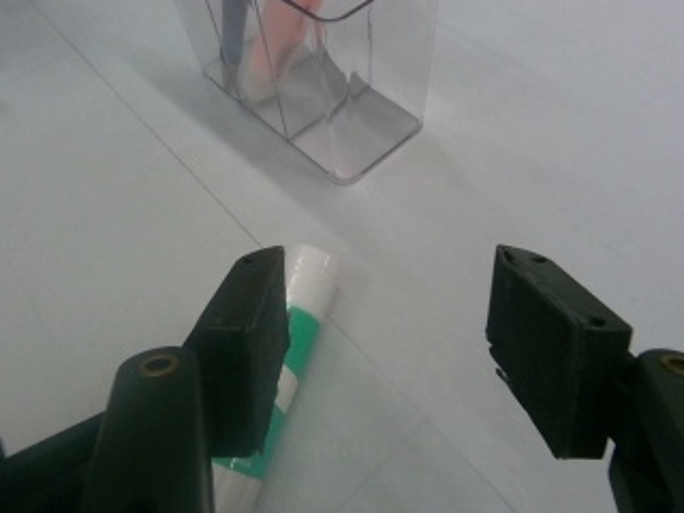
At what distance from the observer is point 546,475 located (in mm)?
158

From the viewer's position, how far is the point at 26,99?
27.1cm

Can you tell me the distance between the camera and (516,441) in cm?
16.4

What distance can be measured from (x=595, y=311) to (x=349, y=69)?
12.9cm

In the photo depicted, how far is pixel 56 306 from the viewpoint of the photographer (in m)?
0.20

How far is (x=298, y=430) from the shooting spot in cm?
17.1

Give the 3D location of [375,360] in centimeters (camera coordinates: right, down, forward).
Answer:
(1.3, 4.0, 18.2)

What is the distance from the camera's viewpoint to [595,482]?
15.6 cm

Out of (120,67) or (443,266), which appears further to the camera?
(120,67)

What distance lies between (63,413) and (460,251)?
173mm

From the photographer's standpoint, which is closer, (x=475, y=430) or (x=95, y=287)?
(x=475, y=430)

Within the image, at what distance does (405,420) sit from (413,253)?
0.232 feet

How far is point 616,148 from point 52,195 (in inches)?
11.10

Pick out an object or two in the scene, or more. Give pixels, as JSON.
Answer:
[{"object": "tube", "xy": [296, 330]}, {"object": "clear holder", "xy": [323, 73]}]

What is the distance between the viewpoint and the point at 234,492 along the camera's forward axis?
14.1 cm

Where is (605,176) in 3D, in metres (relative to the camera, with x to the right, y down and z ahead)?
(0.125, -0.038, 0.217)

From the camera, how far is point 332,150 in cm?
20.9

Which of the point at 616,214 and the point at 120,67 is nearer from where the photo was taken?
the point at 616,214
